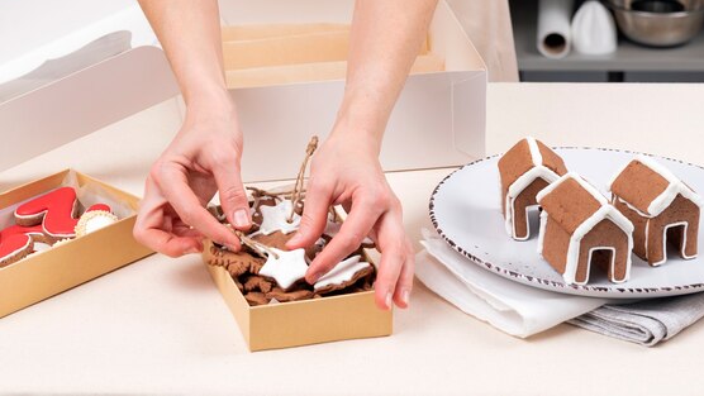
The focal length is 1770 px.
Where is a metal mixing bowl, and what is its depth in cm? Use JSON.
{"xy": [666, 13], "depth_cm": 301.6}
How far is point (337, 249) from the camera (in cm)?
133.6
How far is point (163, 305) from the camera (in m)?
1.423
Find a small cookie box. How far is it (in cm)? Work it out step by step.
Pixel: (301, 316)
Endpoints: (229, 309), (391, 327)
Size in pixels = √((391 − 229)² + (327 − 309)²) = 163 px
Real size ≈ 12.4 cm
Depth = focal length × real size / size in pixels = 1770 × 12.4 / 163 = 134.7 cm
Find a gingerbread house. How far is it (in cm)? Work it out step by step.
Pixel: (583, 232)
Endpoints: (550, 185), (618, 282)
Size in pixels = √((618 − 550)² + (282 − 185)²) = 118 px
Real size ≈ 9.2 cm
Depth = focal length × real size / size in pixels = 1770 × 9.2 / 118 = 138.0 cm
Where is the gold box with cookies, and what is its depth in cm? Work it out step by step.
Pixel: (285, 285)
Endpoints: (209, 208), (385, 335)
Size in pixels = √((385 − 209)² + (335 − 208)²) = 217 px
Real size ≈ 16.6 cm
Depth = focal length × real size / size in pixels = 1770 × 16.6 / 217 = 135.4 cm
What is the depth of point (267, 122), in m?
1.586
